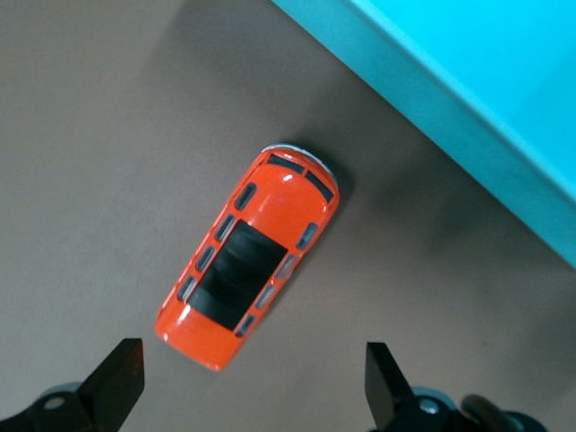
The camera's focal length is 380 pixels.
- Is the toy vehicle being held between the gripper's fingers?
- No, it isn't.
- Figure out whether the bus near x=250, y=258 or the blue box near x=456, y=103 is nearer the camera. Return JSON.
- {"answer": "blue box"}
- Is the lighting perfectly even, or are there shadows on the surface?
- There are soft shadows
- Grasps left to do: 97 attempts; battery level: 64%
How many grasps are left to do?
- There are 97 grasp attempts left to do.
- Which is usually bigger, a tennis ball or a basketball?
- A basketball
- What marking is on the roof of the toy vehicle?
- A black rectangle
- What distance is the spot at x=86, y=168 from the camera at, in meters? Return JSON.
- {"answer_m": 0.227}
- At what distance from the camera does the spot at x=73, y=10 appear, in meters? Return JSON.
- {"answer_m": 0.212}
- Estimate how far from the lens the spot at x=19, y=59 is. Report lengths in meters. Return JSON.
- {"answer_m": 0.217}
